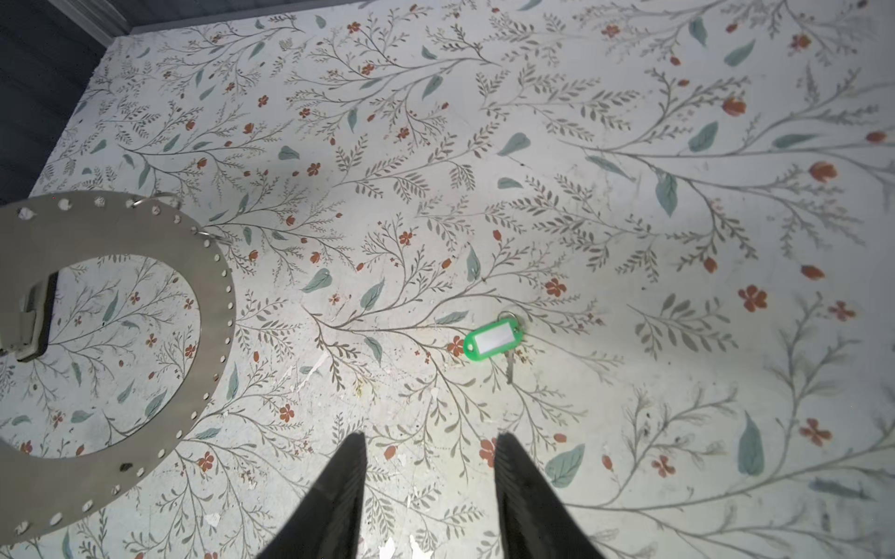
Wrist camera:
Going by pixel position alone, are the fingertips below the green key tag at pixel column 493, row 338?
Yes.
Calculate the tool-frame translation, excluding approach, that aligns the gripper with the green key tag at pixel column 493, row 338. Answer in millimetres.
Shift 52 mm right and 68 mm down.
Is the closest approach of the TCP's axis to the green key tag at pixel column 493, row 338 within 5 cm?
no
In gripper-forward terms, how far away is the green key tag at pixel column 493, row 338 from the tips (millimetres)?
About 138 mm, forward only.
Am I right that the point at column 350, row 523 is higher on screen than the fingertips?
No.
